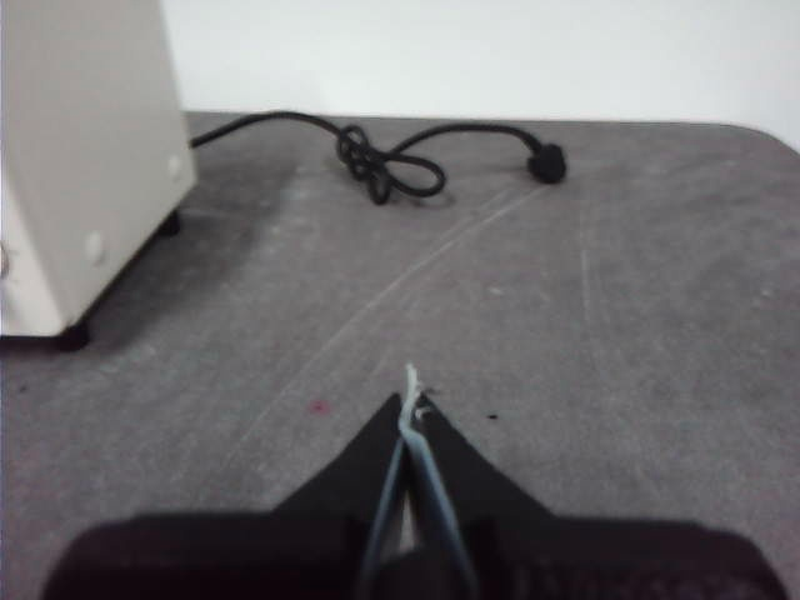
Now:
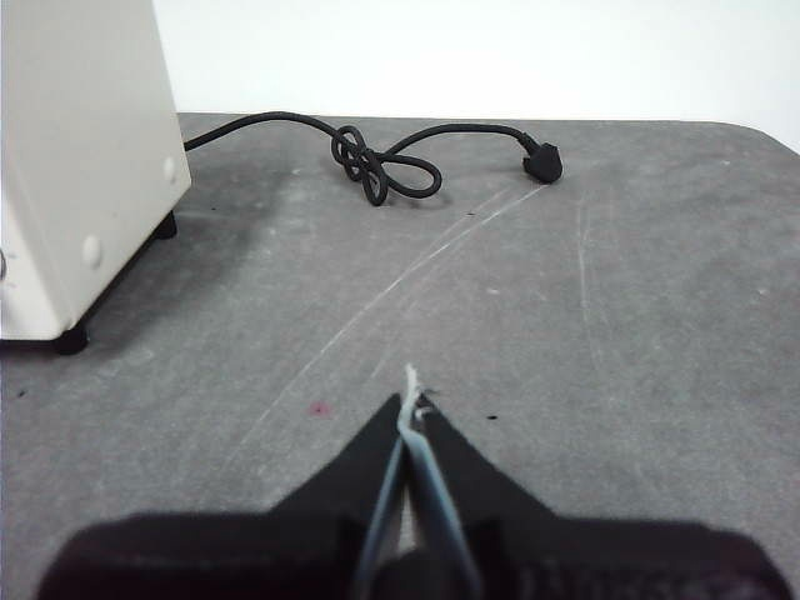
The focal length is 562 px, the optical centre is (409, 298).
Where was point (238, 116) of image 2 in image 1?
[243, 115]
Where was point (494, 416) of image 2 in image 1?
[494, 416]
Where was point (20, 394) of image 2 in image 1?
[21, 390]
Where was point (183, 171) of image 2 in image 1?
[187, 170]
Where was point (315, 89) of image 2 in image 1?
[320, 88]
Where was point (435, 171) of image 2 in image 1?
[439, 171]
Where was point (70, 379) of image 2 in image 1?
[72, 375]
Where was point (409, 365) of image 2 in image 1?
[410, 365]
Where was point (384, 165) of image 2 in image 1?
[387, 164]
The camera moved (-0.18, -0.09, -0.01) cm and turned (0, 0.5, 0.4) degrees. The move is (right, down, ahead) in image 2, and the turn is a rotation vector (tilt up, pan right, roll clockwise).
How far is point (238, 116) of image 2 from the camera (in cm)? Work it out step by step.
In image 1: (243, 115)
Lens distortion: small
With the camera's turn undone = (243, 115) rotated by (0, -0.5, -0.4) degrees = (236, 116)
Parallax in x = 236 - 238 = -2 px, too small to triangulate
Depth by eye ≈ 71.2 cm
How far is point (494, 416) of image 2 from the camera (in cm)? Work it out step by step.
In image 1: (494, 416)
Lens distortion: small
With the camera's turn undone = (494, 416) rotated by (0, -0.5, -0.4) degrees = (490, 415)
Parallax in x = 490 - 494 = -4 px, too small to triangulate
Depth by eye ≈ 28.6 cm
